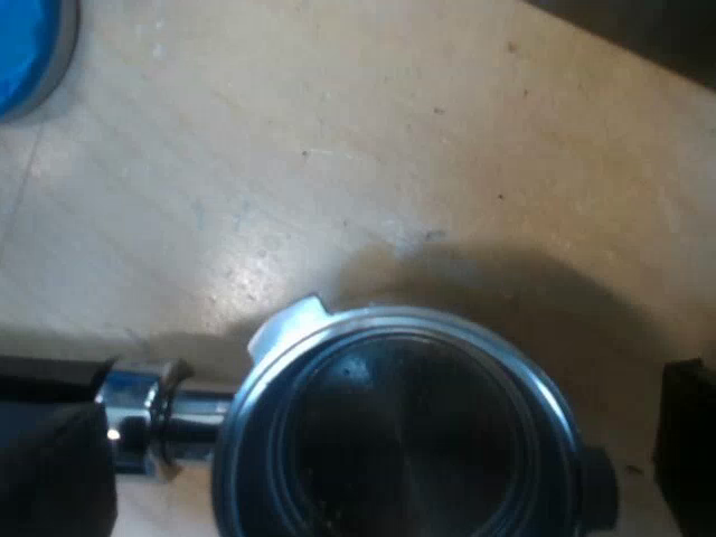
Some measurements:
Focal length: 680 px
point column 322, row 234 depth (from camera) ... 142 mm
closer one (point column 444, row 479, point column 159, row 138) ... point column 444, row 479
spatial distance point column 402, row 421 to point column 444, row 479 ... 13 mm
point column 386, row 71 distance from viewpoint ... 135 mm
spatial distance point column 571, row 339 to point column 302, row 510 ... 61 mm
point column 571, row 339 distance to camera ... 135 mm
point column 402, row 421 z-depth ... 118 mm
